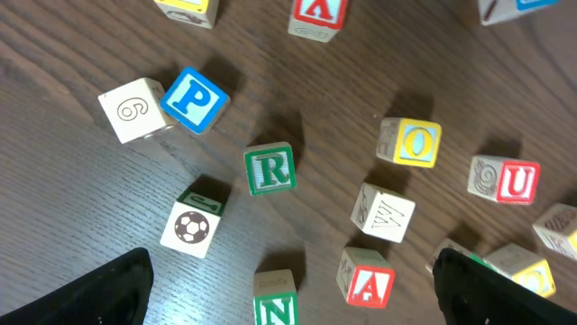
From the camera's view, the space between the cow cube near <365, 273> and the green-topped cube near <269, 161> lies on which side of the green-topped cube near <269, 161>, left or right?
=> Right
Which way, left or right in the camera view, would the green-topped cube near <269, 161> need to slide to close the horizontal gap with the cow cube near <365, 273>?
=> Right
